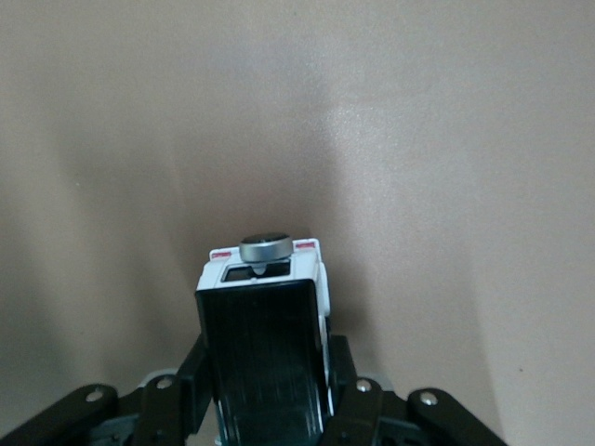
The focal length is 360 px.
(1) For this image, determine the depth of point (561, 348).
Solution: Roughly 18.2 centimeters.
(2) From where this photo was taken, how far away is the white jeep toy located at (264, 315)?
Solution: Depth: 12.8 centimeters.
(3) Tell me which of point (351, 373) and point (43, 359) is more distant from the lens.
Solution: I'd go with point (43, 359).
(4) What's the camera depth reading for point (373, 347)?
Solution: 18.2 centimeters or so.
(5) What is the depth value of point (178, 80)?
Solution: It's about 16.4 centimeters away.
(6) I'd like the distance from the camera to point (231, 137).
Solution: 16.7 centimeters, roughly.
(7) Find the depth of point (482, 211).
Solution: The camera is 17.2 centimeters from point (482, 211).
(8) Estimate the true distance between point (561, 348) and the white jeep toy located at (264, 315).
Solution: About 15.9 centimeters apart.
